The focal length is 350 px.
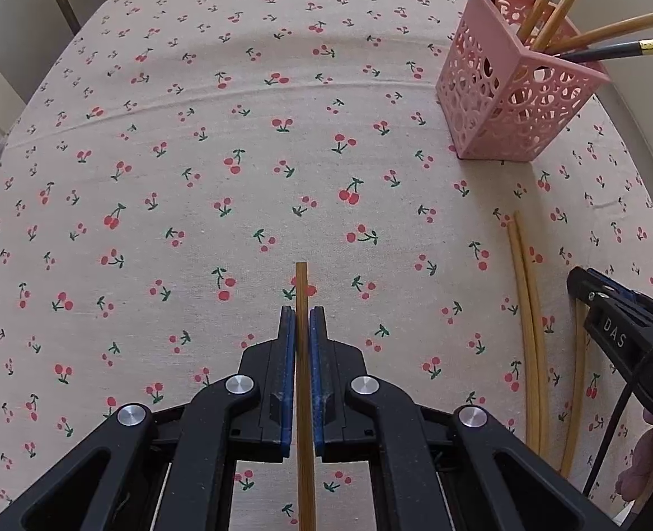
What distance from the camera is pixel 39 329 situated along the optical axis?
165 millimetres

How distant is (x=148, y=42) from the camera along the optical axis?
231mm

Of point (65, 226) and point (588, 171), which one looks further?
point (588, 171)

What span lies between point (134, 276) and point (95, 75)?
203 mm

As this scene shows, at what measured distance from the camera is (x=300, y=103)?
0.719ft

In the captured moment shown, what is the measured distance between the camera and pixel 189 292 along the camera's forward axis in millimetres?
180

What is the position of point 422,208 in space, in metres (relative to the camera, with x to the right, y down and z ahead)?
(0.059, -0.034, 0.203)

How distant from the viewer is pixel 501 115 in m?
0.168

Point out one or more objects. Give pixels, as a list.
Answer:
- bamboo chopstick (303, 294)

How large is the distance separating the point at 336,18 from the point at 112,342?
0.977 feet

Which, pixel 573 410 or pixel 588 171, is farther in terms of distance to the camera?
pixel 588 171

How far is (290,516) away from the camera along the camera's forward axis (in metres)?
0.150

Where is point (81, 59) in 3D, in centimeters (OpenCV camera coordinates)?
(-24.1, -19.8, 23.1)

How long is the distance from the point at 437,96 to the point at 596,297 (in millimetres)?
183

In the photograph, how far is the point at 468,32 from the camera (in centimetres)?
16.4

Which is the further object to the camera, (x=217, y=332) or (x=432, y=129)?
(x=432, y=129)

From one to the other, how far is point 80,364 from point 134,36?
0.946ft

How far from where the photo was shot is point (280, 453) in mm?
64
